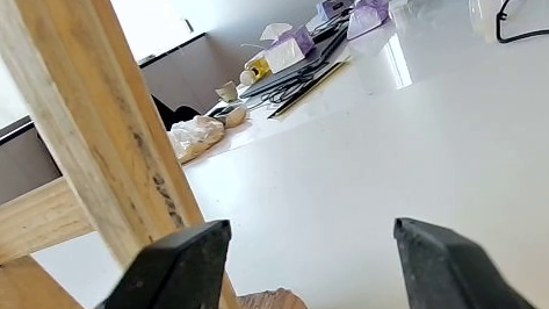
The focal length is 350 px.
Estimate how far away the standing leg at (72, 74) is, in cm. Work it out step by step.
Actual size ≈ 3.5 cm
Edge pixels: (23, 96), (128, 51)
Size in the image = √((128 - 23)² + (96 - 51)²) = 114 px
Depth = focal length × actual size / size in the image = 350 × 3.5 / 114 = 10.7 cm
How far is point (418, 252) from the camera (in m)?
0.09
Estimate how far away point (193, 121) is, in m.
0.71
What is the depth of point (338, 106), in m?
0.52
